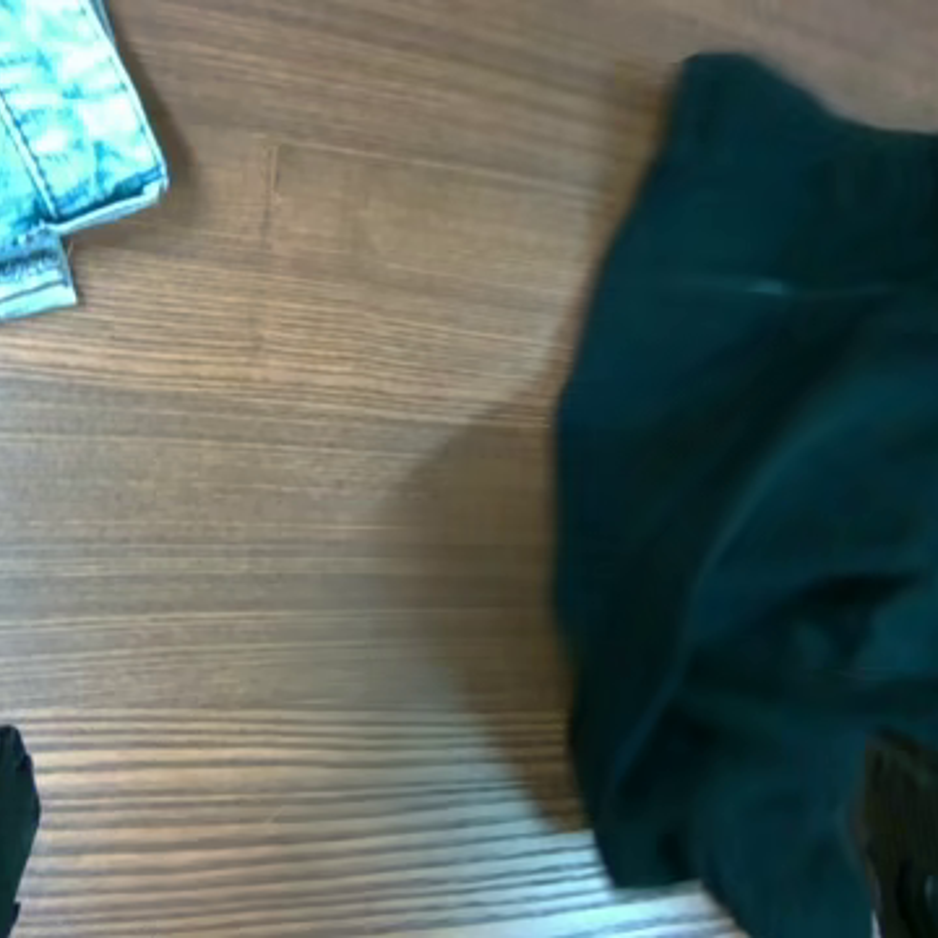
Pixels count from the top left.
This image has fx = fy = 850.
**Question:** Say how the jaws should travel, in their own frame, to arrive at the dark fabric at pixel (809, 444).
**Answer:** 0.172 m right; 0.094 m down; 0.299 m forward

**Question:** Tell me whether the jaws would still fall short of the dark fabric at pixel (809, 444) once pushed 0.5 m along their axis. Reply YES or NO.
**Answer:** NO

